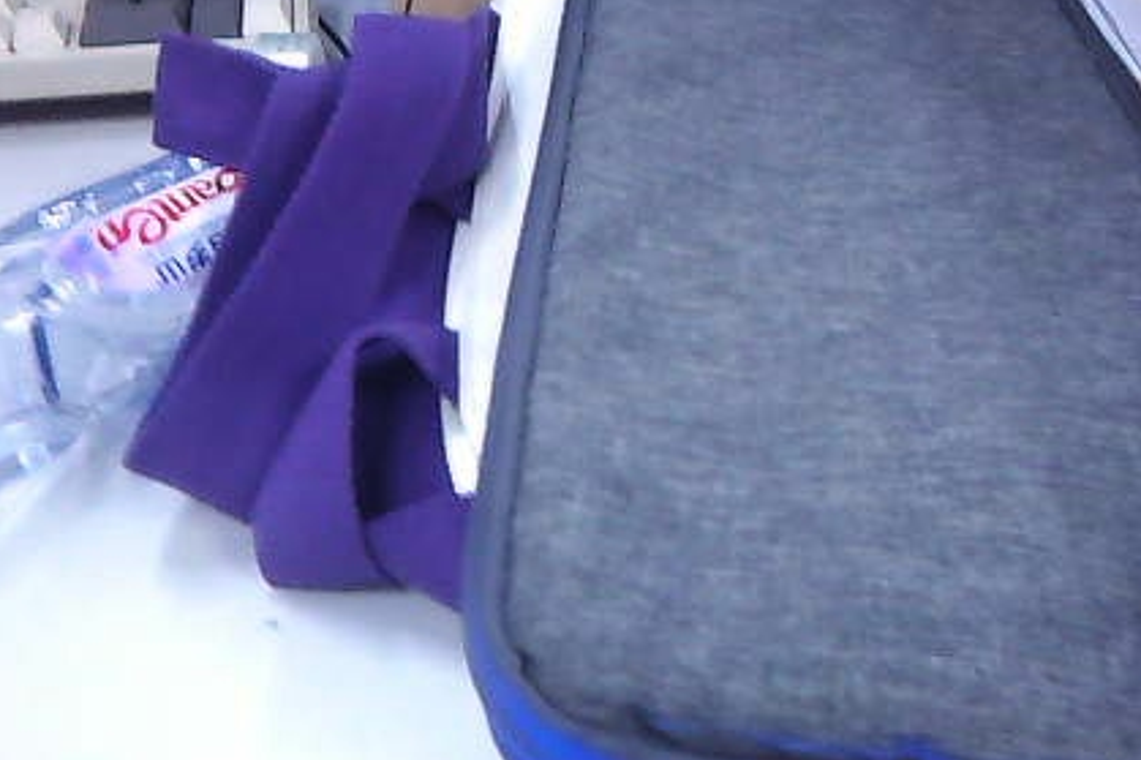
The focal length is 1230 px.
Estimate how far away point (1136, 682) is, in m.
0.207
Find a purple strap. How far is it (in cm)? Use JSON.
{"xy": [333, 164], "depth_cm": 30.8}
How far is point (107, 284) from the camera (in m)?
0.311
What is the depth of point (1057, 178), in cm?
31.6
